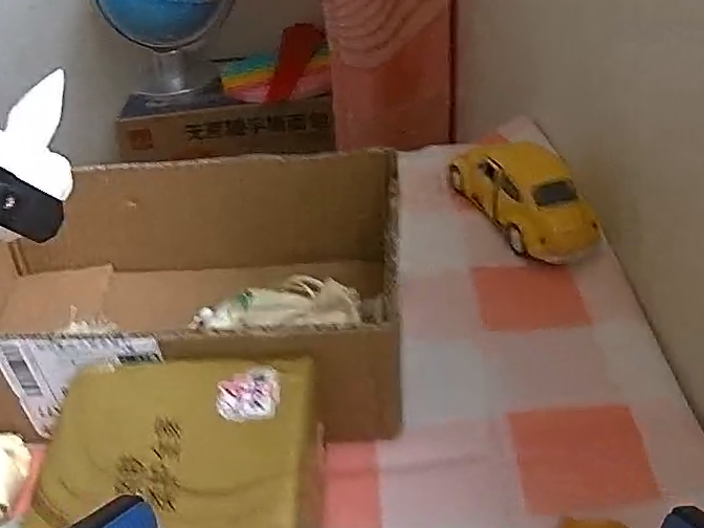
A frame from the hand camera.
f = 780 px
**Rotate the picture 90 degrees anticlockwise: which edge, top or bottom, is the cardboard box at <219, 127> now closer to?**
Bottom

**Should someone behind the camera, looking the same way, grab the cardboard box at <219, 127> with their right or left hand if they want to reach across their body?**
Right

